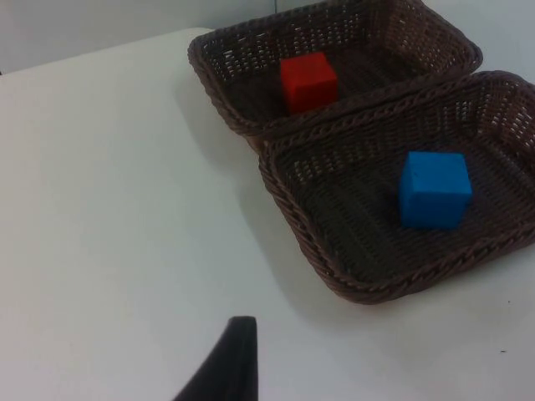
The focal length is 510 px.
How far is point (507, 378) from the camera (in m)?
0.399
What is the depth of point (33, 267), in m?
0.484
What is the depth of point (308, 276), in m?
0.465
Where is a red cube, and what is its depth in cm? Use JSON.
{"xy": [308, 81], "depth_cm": 53.9}
